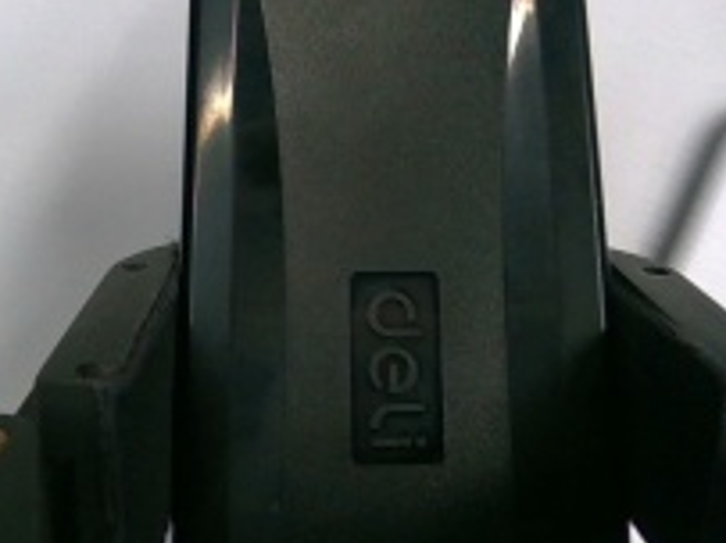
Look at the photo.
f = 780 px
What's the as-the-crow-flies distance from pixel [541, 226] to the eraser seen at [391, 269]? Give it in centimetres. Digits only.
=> 1.7
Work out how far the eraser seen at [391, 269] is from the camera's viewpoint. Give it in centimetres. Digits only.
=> 8.2
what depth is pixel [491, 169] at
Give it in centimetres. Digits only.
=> 8.4
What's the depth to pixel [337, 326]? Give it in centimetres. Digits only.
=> 8.1
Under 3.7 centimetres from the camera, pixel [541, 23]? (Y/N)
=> N.
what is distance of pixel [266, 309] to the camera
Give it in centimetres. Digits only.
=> 8.1
